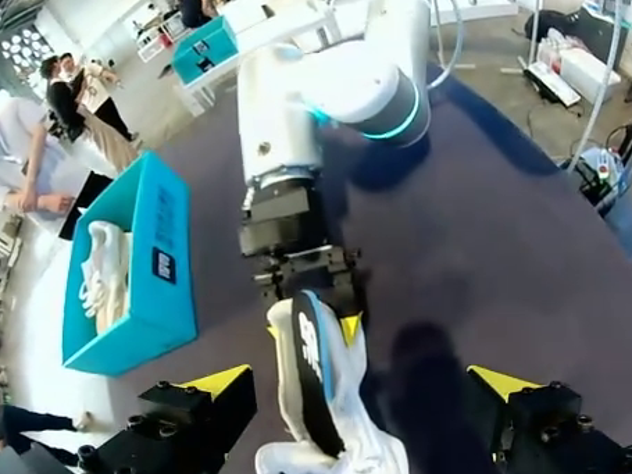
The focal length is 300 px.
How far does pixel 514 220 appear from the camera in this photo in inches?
13.35

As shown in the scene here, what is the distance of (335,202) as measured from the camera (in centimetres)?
45.8

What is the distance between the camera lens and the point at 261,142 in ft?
1.020

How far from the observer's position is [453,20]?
78.22 inches

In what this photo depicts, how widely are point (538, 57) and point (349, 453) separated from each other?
246.8 cm

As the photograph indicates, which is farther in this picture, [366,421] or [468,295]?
[468,295]

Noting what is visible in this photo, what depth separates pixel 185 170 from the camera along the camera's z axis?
679mm

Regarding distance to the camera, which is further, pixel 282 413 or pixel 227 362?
pixel 227 362

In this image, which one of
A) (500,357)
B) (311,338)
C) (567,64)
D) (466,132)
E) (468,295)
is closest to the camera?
(311,338)

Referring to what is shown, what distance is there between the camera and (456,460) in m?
0.234

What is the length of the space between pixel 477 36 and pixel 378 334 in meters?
2.672

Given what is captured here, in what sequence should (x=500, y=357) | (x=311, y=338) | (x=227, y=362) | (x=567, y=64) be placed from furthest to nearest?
(x=567, y=64)
(x=227, y=362)
(x=500, y=357)
(x=311, y=338)

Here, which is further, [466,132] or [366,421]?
[466,132]

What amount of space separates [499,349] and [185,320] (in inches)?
17.84

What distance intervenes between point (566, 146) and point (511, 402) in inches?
68.93

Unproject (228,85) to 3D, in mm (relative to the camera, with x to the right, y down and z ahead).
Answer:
(-520, -853, 1460)

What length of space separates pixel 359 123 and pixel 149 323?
14.73 inches

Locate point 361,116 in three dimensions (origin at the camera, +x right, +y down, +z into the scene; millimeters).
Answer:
(45, -129, 291)

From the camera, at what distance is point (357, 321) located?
0.304 metres

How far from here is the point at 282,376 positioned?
26.1cm

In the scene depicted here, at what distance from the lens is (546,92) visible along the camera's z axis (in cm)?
127.9

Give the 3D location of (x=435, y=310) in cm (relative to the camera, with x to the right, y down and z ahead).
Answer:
(14.4, 8.9, 32.9)

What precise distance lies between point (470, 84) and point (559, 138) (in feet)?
2.218
